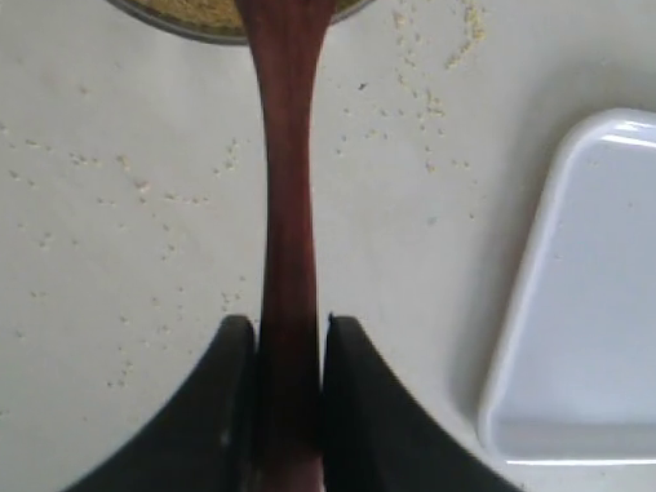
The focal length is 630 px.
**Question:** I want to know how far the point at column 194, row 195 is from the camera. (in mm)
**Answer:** Roughly 266 mm.

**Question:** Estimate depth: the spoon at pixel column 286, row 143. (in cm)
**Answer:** It's 11.0 cm away.

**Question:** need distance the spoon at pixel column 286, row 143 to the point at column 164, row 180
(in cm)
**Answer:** roughly 16.2 cm

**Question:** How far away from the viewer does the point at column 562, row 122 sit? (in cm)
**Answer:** The point at column 562, row 122 sits about 30.9 cm away.

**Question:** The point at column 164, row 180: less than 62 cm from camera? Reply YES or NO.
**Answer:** YES

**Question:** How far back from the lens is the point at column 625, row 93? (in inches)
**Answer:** 12.4 in, roughly.

